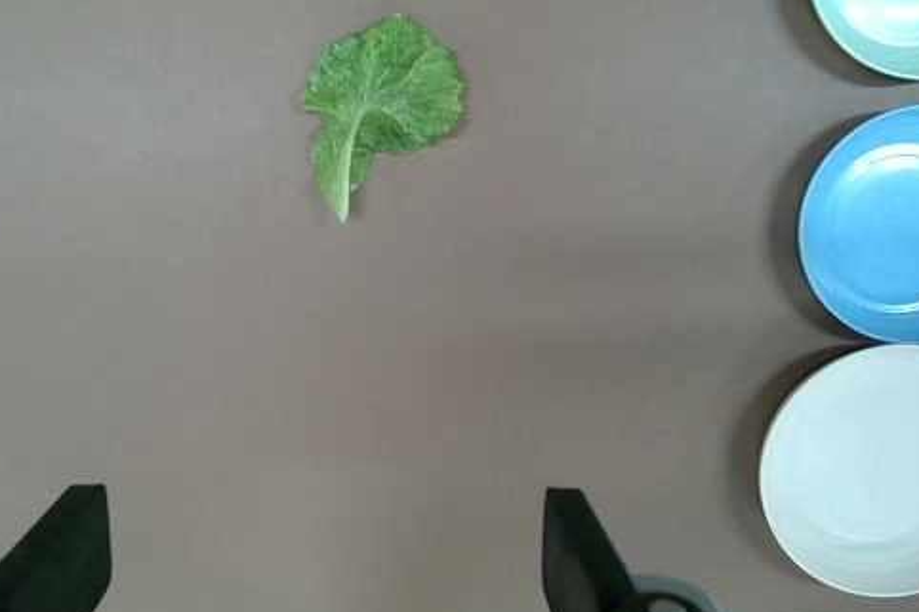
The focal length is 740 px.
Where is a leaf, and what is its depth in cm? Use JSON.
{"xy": [386, 88], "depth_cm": 60.6}
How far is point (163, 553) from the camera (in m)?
0.676
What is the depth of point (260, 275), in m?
0.644
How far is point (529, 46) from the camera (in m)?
0.617
